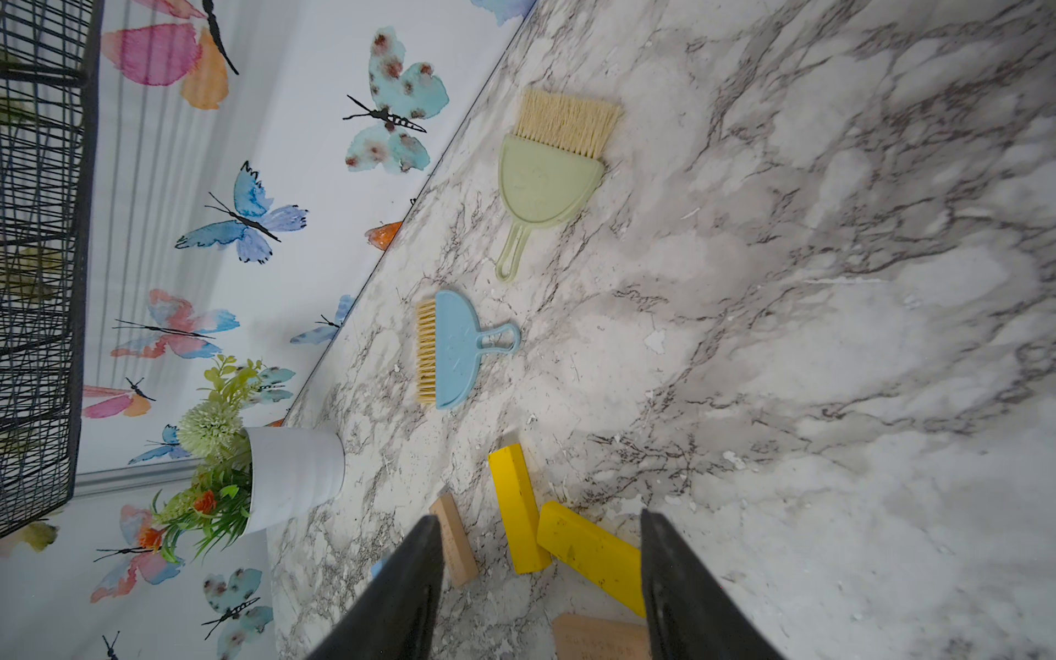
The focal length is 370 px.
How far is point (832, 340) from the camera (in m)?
0.19
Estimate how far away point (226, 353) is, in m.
0.59
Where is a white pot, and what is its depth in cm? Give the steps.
Location: (298, 457)
Opposite edges: (252, 479), (342, 481)
Apparent span = √((342 − 252)² + (481 − 479)²) = 90 px
True span ≈ 11.6 cm
Distance = focal length × true span / apparent span = 370 × 11.6 / 90 = 47.7 cm
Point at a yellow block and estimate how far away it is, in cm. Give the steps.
Location: (603, 557)
Opposite edges: (583, 575), (612, 534)
Apparent span = √((612 − 583)² + (575 − 534)²) = 50 px
True span ≈ 3.5 cm
Distance = focal length × true span / apparent span = 370 × 3.5 / 50 = 25.9 cm
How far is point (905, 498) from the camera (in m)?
0.17
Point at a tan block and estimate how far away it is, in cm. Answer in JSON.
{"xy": [460, 560], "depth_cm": 34.7}
